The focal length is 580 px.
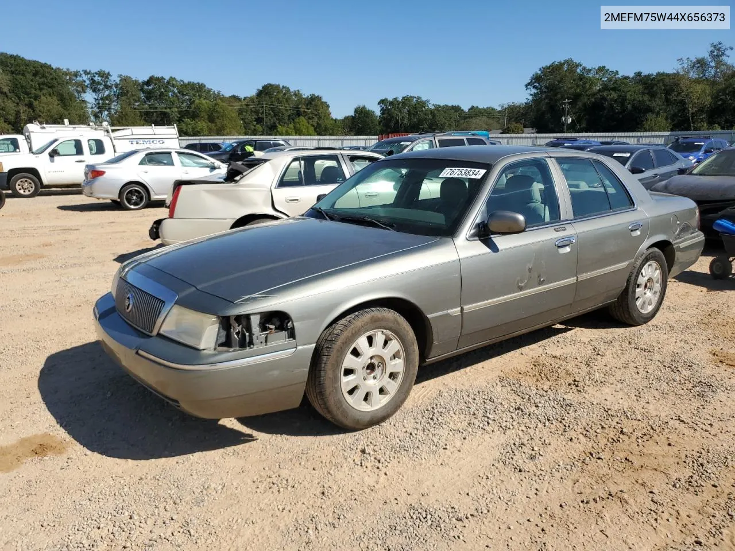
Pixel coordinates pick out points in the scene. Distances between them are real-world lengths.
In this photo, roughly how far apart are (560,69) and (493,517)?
79.0m

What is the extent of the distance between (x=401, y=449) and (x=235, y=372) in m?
1.08

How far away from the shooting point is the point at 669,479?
303 cm

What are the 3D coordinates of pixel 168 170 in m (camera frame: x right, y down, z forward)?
(-5.14, -2.72, 14.97)

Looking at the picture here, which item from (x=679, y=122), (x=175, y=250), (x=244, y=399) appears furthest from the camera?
(x=679, y=122)

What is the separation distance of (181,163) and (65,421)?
12521 millimetres

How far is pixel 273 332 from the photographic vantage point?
3051mm

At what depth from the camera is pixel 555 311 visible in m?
4.44

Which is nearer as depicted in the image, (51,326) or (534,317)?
(534,317)

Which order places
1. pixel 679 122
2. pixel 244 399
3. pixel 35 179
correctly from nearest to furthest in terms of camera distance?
pixel 244 399 → pixel 35 179 → pixel 679 122

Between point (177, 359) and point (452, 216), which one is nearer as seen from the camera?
point (177, 359)

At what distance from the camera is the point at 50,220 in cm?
1300

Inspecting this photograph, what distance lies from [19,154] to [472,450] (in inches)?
740

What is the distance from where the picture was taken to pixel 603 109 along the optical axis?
66.4 m

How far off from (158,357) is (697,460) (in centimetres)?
299

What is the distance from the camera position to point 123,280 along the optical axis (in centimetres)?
369

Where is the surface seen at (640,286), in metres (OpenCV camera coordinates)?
(2.46, 0.10, 5.23)

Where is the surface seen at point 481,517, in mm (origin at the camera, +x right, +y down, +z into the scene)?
(539, 1148, 2742)

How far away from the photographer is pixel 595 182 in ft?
16.3

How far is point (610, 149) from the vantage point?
13.0 m

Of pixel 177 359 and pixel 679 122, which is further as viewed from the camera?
pixel 679 122

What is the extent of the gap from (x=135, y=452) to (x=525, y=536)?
7.04 ft

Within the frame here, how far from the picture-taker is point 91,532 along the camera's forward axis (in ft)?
8.69
